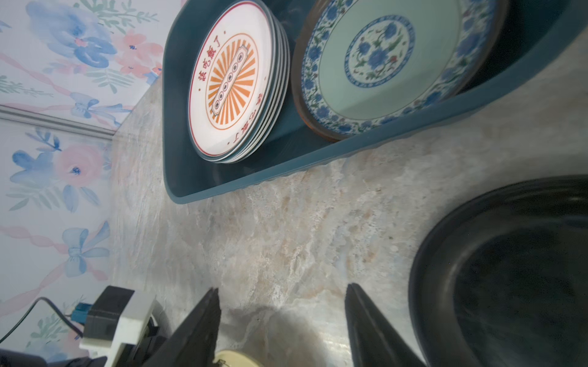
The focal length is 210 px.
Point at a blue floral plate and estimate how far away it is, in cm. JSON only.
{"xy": [384, 56], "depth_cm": 16.8}
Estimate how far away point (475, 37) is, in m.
0.128
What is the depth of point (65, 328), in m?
0.612
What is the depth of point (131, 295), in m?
0.196
